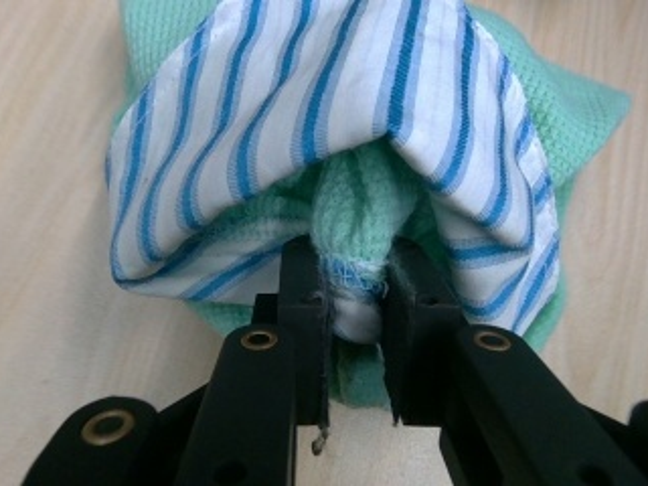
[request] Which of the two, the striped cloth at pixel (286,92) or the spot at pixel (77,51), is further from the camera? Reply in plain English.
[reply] I think the spot at pixel (77,51).
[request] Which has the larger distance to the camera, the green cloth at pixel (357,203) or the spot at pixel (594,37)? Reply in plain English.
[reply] The spot at pixel (594,37) is the farther one.
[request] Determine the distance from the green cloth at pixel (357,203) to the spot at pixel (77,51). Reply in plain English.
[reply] Just about 135 millimeters.
